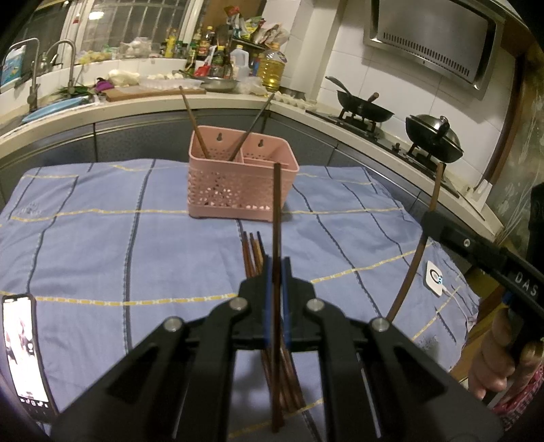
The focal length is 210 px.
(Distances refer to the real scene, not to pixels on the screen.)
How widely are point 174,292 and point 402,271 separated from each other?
394 millimetres

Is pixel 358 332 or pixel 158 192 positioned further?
pixel 158 192

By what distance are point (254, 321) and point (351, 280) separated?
0.886ft

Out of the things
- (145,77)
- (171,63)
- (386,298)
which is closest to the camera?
(386,298)

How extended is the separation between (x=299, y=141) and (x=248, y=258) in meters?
0.713

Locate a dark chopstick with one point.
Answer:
(277,211)

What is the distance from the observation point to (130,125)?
0.478m

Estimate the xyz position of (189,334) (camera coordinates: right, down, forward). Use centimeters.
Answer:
(-3.2, 4.5, 6.5)

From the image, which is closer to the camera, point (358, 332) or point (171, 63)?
point (358, 332)

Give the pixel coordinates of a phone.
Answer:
(24,343)

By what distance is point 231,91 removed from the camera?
0.869m

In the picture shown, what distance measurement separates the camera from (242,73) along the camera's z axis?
941mm

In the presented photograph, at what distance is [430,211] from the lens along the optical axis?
0.126m

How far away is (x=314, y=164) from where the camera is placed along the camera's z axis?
33.87 inches

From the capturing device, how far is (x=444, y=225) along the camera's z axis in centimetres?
11.2

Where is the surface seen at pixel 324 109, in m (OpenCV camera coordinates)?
(0.305, -0.657, 1.175)

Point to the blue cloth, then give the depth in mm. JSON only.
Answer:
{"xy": [101, 245], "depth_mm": 207}

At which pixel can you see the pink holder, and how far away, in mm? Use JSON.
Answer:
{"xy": [237, 183], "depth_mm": 295}

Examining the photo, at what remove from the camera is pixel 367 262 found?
1.135 feet

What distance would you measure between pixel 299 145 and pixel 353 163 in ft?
0.833

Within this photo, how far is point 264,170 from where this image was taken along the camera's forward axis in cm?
29.0
